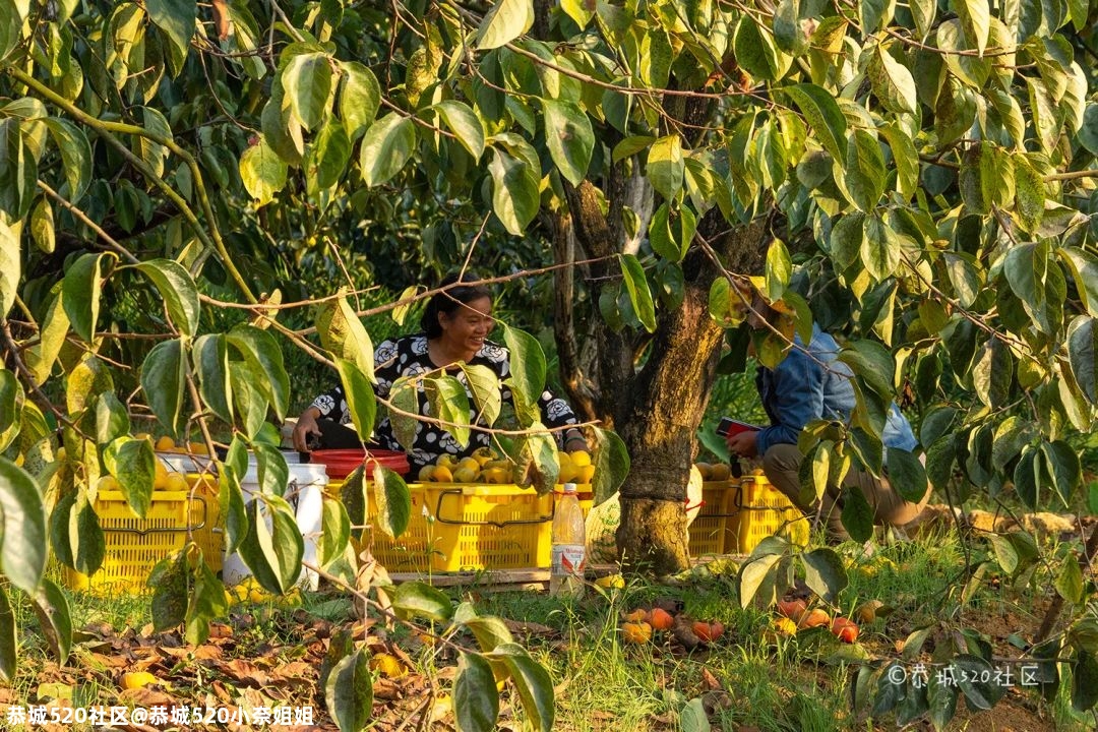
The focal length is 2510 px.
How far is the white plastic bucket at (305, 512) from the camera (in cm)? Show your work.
Edges: (296, 452), (297, 585)
True span ≈ 36.8 cm
Apparent span = √((297 - 296)² + (585 - 452)²) = 133 px
Distance = focal length · true span / apparent span = 2510 · 36.8 / 133 = 694.5 cm
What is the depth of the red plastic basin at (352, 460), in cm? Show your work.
Edges: (309, 462), (407, 458)
True span ≈ 28.6 cm
Apparent span = √((407 - 309)² + (462 - 458)²) = 98 px
Distance = focal length · true span / apparent span = 2510 · 28.6 / 98 = 732.5 cm
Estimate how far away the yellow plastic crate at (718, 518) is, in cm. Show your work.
Edges: (716, 481), (712, 555)
True span ≈ 25.4 cm
Apparent span = √((716 - 712)² + (555 - 481)²) = 74 px
Distance = focal length · true span / apparent span = 2510 · 25.4 / 74 = 861.5 cm
